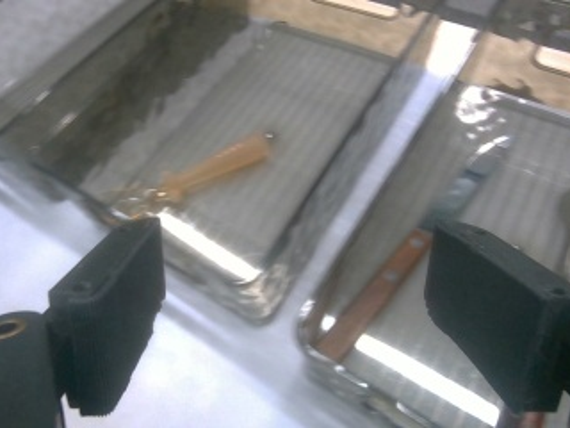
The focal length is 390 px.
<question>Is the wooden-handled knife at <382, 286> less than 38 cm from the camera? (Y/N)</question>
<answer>Y.</answer>
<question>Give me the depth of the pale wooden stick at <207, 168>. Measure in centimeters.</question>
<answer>27.3 cm.</answer>
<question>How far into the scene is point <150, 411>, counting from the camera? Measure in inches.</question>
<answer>8.2 in.</answer>
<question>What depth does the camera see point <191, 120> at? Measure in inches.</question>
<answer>12.4 in.</answer>
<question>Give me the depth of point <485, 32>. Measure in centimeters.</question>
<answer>27.6 cm.</answer>
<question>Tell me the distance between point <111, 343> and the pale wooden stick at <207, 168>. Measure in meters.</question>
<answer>0.214 m.</answer>
